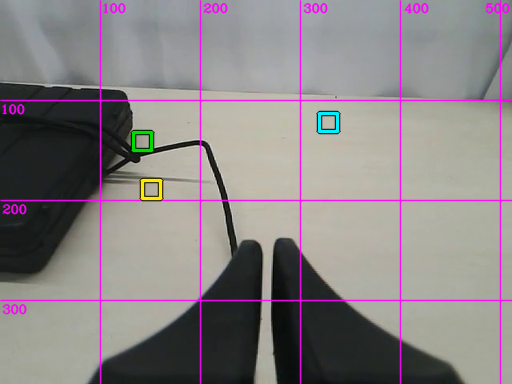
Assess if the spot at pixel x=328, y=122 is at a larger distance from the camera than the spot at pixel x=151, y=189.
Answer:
Yes
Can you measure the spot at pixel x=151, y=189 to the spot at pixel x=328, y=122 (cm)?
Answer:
Looks like 31.3 centimetres.
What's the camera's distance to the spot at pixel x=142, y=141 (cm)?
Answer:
Close to 56.0 centimetres.
